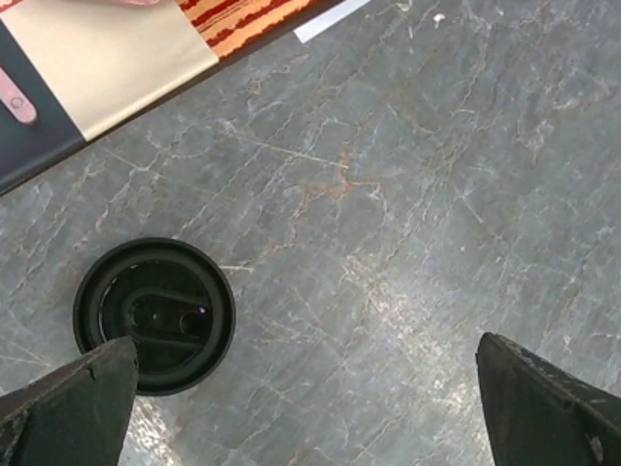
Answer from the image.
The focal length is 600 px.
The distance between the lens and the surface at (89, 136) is 0.35 metres.
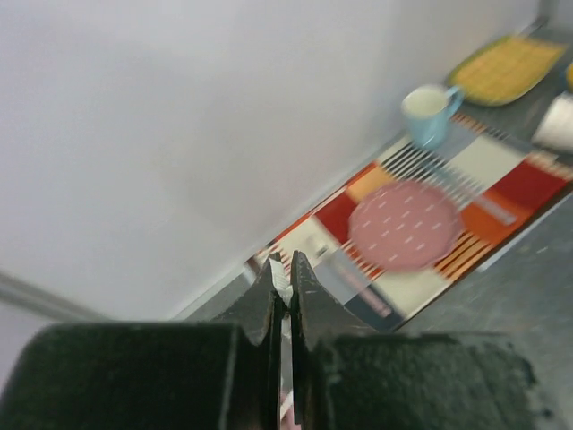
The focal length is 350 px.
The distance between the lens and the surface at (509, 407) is 0.03 metres.
